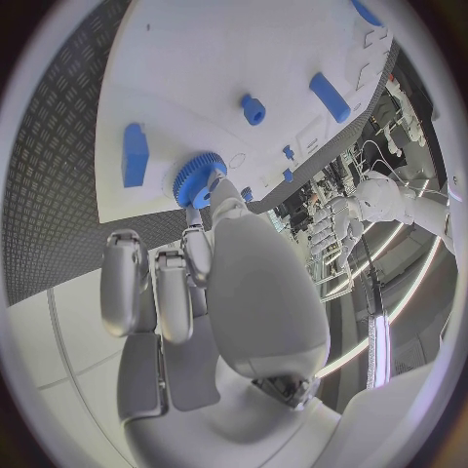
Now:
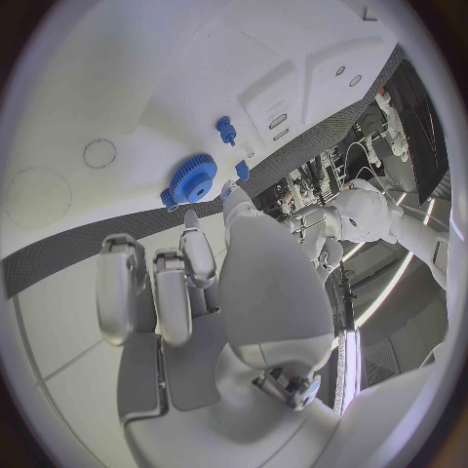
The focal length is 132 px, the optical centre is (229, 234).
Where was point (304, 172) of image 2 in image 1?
[328, 172]
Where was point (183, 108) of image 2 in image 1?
[274, 142]
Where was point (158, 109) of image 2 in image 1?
[266, 142]
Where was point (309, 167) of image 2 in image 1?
[331, 167]
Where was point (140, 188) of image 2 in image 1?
[235, 185]
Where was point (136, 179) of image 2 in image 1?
[238, 178]
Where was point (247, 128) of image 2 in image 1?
[295, 148]
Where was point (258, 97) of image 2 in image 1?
[304, 133]
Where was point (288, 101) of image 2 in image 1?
[317, 131]
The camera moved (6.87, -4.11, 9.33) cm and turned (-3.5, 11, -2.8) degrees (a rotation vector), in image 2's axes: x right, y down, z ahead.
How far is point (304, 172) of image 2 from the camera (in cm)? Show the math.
Same point in image 1: (328, 172)
Lens distortion: too large to triangulate
Depth by eye ~ 68.2 cm
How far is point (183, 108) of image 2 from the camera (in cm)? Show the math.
Same point in image 1: (274, 142)
Lens distortion: too large to triangulate
Depth by eye ~ 7.2 cm
